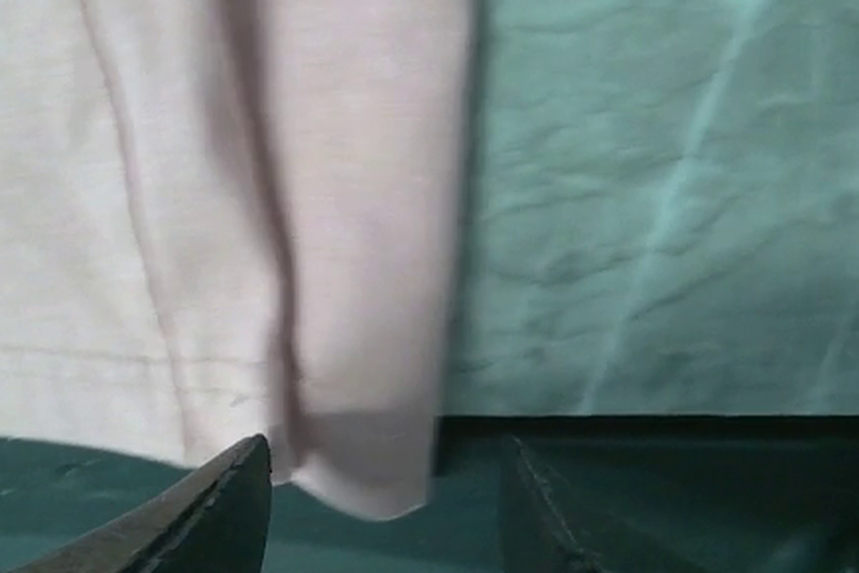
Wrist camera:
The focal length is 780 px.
Operator: Does the pink cloth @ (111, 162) lie on the left-hand or right-hand side of the gripper?
Robot: Left
Operator: I need the approach-axis distance from the fingertips to the pink cloth.
Robot: Approximately 5.3 cm
